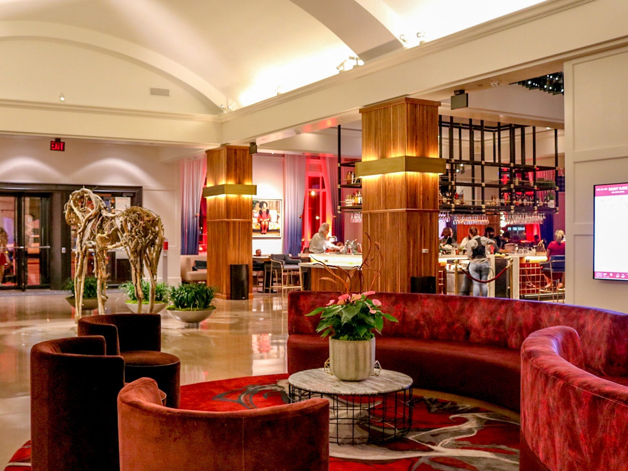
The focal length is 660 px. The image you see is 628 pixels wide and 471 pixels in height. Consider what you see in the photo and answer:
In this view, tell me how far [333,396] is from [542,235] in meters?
17.8

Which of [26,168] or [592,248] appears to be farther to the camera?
[26,168]

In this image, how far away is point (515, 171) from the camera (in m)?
12.5

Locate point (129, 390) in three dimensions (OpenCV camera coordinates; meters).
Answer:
(-0.76, 0.64, 2.72)

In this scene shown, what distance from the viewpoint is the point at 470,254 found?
10688mm

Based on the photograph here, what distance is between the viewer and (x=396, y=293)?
6.36m

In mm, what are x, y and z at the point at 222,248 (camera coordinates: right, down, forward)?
(-1985, 288, 14227)

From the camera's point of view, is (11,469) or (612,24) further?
(612,24)

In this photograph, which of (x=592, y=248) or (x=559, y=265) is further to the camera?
(x=559, y=265)

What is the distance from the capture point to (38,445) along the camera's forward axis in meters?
3.53

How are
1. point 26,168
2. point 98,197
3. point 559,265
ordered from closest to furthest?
point 98,197 < point 559,265 < point 26,168

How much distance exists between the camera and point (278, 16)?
10.7 m

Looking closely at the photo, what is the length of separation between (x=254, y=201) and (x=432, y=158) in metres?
10.5

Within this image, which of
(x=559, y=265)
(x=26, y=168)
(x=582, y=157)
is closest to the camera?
(x=582, y=157)

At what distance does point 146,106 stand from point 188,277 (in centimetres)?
484

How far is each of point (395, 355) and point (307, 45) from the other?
6882 mm

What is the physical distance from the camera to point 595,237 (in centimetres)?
630

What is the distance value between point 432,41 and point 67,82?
25.9 ft

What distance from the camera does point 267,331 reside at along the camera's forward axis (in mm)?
9492

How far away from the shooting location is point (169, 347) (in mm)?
8109

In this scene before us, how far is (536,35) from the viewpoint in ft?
23.1

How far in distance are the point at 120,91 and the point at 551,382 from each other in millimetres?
12218

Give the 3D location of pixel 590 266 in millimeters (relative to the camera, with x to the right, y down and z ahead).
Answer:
(2758, 311, 6562)
